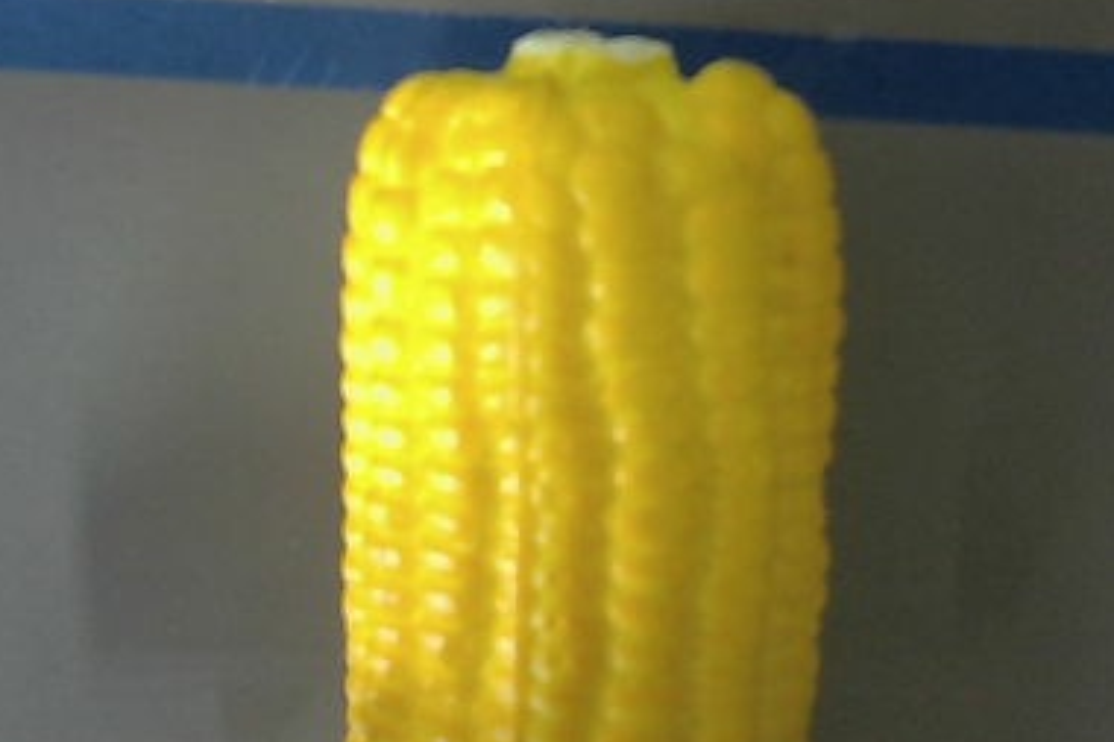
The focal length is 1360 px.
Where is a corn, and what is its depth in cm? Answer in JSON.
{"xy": [596, 236], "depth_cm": 12.0}
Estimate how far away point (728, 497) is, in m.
0.123
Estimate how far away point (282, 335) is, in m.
0.165
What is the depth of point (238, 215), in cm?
16.3
